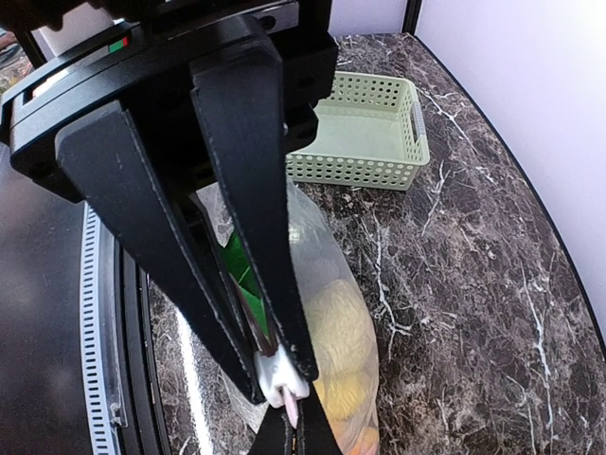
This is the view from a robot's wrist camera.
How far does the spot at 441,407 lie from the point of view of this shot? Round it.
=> 36 centimetres.
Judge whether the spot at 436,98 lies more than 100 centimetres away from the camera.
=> No.
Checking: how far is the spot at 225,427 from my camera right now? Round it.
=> 36 centimetres.
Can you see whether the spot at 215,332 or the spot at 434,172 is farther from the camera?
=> The spot at 434,172.
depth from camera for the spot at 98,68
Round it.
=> 6 centimetres.
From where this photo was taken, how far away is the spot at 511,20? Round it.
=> 45 centimetres.
